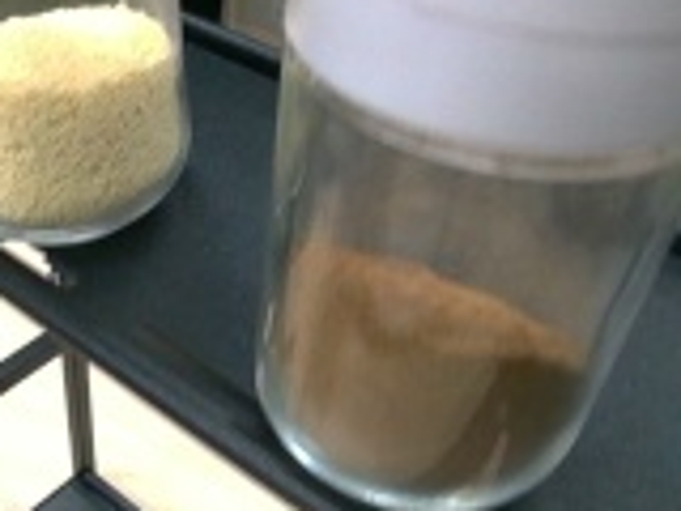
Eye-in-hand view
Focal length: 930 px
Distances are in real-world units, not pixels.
Kindly provide the distance between pixel (372, 66) and pixel (610, 198).
1.4 inches

How far is pixel (372, 66) from me, looking through this camera?
4.8 inches

I want to know how far pixel (610, 198) is from the camera.
5.0 inches

depth of pixel (508, 172)
4.8 inches

which one is more distant pixel (491, 500) or pixel (572, 240)
Pixel (491, 500)

Depth of pixel (108, 155) from the viewer?
7.7 inches

